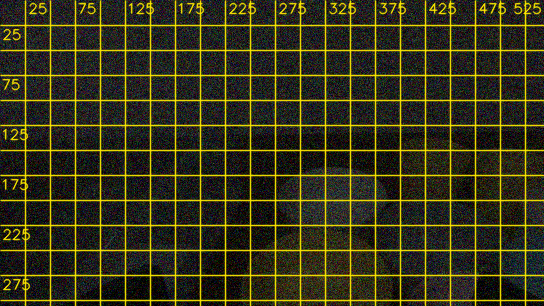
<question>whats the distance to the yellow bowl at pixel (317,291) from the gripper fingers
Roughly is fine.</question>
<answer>21 cm</answer>
